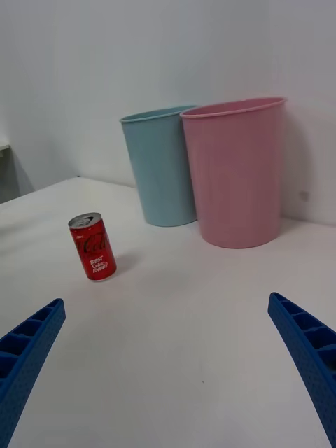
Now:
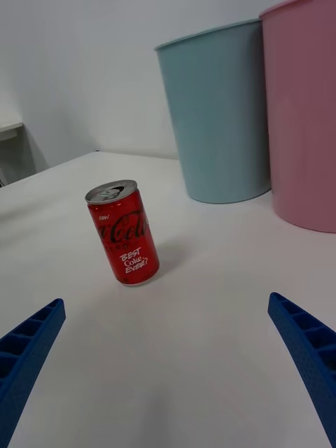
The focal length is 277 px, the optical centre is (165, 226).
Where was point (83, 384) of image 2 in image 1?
[64, 335]
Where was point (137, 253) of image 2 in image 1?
[100, 259]
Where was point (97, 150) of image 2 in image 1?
[78, 175]
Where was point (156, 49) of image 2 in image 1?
[121, 121]
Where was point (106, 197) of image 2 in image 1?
[81, 224]
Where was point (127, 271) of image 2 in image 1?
[94, 271]
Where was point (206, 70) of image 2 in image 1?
[151, 139]
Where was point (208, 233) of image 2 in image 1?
[153, 247]
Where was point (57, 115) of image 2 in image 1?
[43, 143]
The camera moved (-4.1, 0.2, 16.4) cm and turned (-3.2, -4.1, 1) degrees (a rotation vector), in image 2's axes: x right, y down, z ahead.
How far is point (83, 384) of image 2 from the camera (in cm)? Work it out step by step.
Same point in image 1: (64, 335)
Lens distortion: small
Without the rotation = (64, 335) rotated by (3.2, 4.1, -1) degrees = (89, 317)
Disparity in y = 317 − 384 = -67 px
Pixels from centre = 317 − 226 = 91 px
Depth = (focal length × move down − pixels from centre × move ahead) ÷ disparity = (277 × 0.2 − 91 × 16.4) ÷ (-67) = (55.4 − 1492.4) ÷ (-67) = -1437 ÷ (-67) = 21.4 cm
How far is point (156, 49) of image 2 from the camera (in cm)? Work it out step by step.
Same point in image 1: (121, 121)
Lens distortion: small
Without the rotation = (121, 121) rotated by (3.2, 4.1, -1) degrees = (138, 105)
Disparity in y = 105 − 49 = 56 px
Pixels from centre = 105 − 226 = -121 px
Depth = (focal length × move down − pixels from centre × move ahead) ÷ disparity = (277 × 0.2 − (-121) × 16.4) ÷ 56 = (55.4 − (-1984.4)) ÷ 56 = 2039.8 ÷ 56 = 36.4 cm
